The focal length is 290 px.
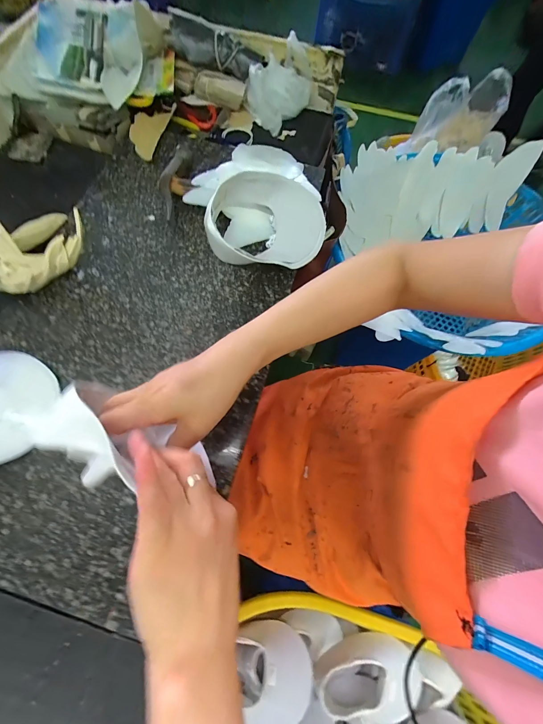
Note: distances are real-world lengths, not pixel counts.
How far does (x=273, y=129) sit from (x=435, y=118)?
77.7 centimetres

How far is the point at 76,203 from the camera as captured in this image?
17.22 inches

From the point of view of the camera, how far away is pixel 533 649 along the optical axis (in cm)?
14.7

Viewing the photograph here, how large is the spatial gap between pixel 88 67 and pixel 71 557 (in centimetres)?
68.1

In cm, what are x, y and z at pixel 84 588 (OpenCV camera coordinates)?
(-17.8, 21.6, 27.7)

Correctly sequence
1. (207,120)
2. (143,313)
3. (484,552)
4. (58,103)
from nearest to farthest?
(484,552)
(143,313)
(58,103)
(207,120)

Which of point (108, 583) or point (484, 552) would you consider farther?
point (108, 583)

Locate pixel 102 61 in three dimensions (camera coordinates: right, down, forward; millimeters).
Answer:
(-265, -469, 454)

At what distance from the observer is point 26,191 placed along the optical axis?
0.452 meters

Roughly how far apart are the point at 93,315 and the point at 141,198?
0.204 meters

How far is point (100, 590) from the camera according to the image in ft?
0.906

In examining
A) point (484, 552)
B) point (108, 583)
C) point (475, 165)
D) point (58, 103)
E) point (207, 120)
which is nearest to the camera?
point (484, 552)

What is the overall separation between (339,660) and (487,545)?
0.457 meters

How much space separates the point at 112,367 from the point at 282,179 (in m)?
0.331

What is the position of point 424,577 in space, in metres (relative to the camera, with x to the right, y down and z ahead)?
(0.104, 0.147, 0.198)

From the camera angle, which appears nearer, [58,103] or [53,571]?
[53,571]

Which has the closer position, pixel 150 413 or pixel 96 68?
pixel 150 413

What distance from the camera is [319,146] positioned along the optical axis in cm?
55.0

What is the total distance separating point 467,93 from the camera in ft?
2.612

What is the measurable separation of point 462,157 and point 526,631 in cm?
86.3

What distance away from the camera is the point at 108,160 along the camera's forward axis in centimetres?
47.0

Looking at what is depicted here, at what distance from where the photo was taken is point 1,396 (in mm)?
305

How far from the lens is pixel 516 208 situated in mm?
668
